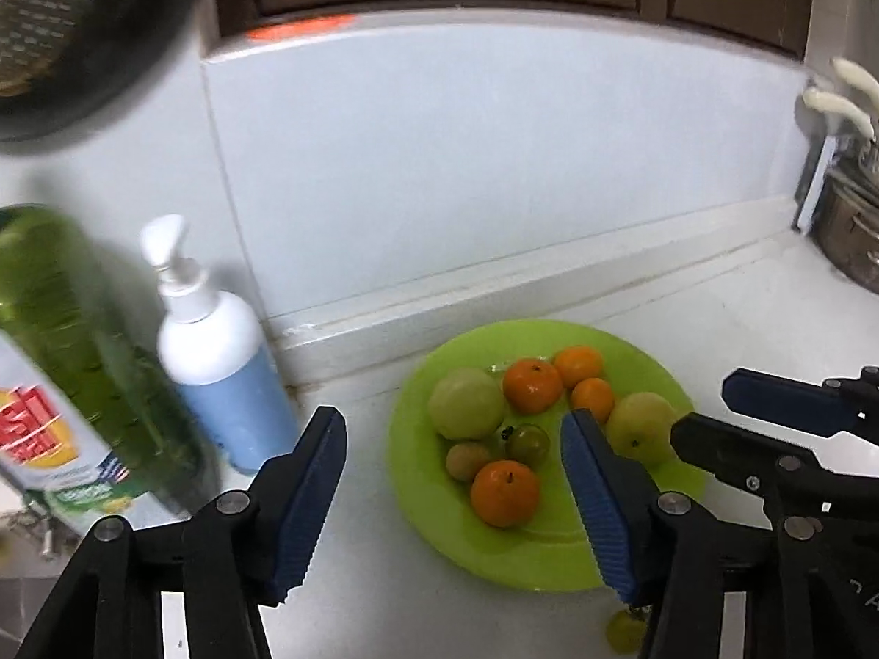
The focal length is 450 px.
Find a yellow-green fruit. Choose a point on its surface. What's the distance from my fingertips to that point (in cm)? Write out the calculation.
Where the fingertips would meet: at (451, 418), depth ≈ 13.1 cm
Yellow-green fruit: at (468, 406), depth ≈ 27.5 cm
Forward = object depth - fingertip depth = 27.5 - 13.1 = 14.4 cm
Right of the fingertips ≈ 1.0 cm
Down from the fingertips ≈ 3.1 cm
Distance = √(forward² + right² + down²) = √(14.4² + 1.0² + 3.1²) = 14.8 cm
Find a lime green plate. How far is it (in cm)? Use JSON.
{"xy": [541, 555], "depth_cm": 22.5}
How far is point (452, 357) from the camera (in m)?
0.342
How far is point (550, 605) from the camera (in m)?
0.212
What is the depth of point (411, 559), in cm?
23.7
